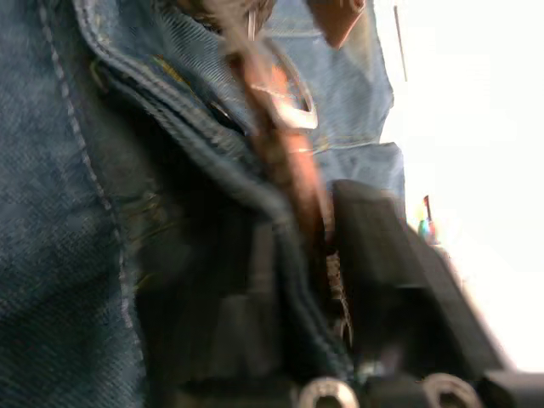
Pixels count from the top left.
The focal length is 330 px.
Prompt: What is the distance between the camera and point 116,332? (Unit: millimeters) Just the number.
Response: 77

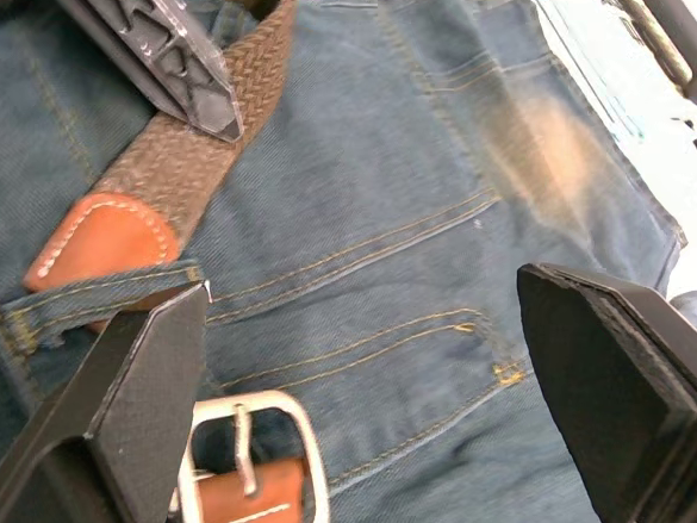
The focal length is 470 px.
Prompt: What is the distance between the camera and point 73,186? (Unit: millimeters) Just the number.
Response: 150

